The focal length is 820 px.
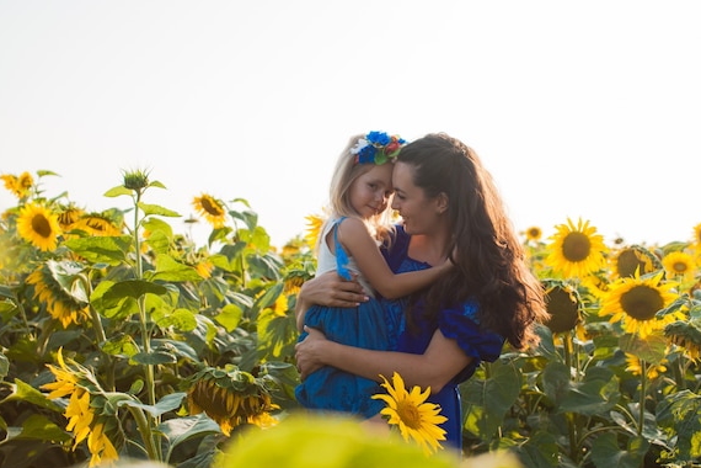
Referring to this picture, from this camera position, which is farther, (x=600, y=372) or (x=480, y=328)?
(x=600, y=372)

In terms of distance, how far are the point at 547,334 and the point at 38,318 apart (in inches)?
63.5

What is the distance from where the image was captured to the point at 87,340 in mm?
2519

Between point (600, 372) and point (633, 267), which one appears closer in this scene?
point (600, 372)

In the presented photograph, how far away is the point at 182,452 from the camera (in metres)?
2.15

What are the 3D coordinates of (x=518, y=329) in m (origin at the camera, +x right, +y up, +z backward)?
(0.43, -0.24, -2.09)

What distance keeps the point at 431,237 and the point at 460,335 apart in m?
0.40

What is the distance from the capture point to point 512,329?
2071mm

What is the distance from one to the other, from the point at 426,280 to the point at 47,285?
38.4 inches

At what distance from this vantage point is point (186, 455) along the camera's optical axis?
2.16 m

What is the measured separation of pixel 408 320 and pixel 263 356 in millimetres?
515

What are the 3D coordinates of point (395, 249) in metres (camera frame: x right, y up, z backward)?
(0.13, -0.04, -2.38)

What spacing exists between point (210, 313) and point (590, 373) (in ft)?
4.33

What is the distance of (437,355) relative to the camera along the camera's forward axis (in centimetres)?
198

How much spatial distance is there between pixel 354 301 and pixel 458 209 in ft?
1.25

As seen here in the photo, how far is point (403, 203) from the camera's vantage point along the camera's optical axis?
7.23ft

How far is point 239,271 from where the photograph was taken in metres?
3.55

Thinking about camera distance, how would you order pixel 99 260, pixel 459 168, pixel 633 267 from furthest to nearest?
pixel 633 267
pixel 459 168
pixel 99 260

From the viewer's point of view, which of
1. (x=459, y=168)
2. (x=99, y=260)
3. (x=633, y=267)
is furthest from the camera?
(x=633, y=267)

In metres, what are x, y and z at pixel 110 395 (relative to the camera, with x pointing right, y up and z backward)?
(-0.40, -0.27, -1.38)

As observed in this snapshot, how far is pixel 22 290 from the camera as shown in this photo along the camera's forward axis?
2569mm

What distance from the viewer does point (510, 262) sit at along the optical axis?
2.23 m

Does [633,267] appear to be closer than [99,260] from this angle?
No
